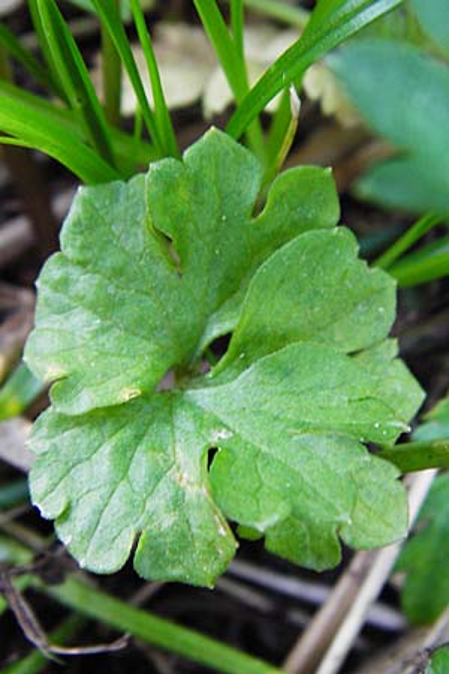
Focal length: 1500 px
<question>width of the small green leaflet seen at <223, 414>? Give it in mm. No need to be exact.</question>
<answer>40 mm</answer>
